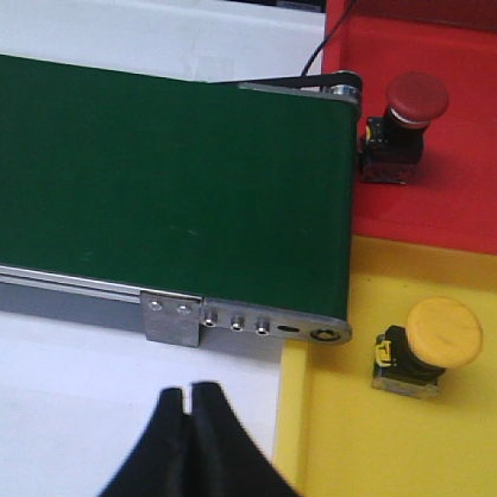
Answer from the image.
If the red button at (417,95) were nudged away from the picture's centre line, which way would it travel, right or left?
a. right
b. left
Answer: a
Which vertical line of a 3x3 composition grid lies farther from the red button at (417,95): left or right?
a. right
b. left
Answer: b
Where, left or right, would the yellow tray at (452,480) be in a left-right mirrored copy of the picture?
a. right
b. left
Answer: b
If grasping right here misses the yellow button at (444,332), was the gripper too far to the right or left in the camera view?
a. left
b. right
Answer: a
